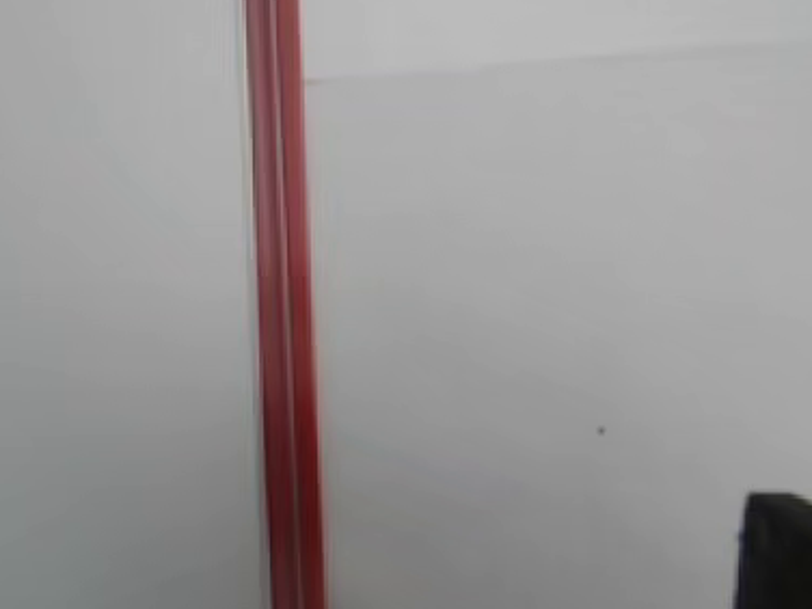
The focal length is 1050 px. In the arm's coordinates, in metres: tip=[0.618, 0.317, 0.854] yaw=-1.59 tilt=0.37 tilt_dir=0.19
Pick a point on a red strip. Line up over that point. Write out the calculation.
Red strip: at (279, 340)
Spot straight below the gripper: (379, 468)
Offset right in the image ≈ -0.019 m
Offset up in the image ≈ 0.025 m
Image right, in the arm's axes = (cos(yaw), sin(yaw)) = (cos(-1.59), sin(-1.59)) = (-0.019, -1.000)
Image up, in the arm's axes = (-sin(yaw), cos(yaw)) = (1.000, -0.019)
Move = offset right × image right + offset up × image up = -0.019 × (-0.019, -1.000) + 0.025 × (1.000, -0.019) = (0.025, 0.019) m
Goal = tip + move = (0.618, 0.317) + (0.025, 0.019) = (0.643, 0.336) m
Length of the move = √(0.025² + 0.019²) = 0.031 m
Lined up to begin with (within 0.02 m)? 0.031 ≥ 0.02, so no
